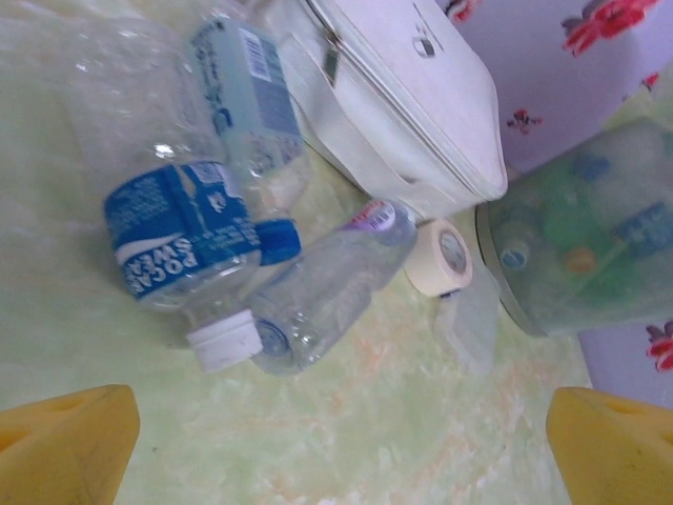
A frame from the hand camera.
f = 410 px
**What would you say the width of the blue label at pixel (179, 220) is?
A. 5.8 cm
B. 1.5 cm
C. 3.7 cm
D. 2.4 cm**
A

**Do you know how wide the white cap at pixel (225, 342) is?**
2.8 cm

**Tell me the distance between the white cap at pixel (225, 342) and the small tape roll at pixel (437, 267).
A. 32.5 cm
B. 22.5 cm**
B

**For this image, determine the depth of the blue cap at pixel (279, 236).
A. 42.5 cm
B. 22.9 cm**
B

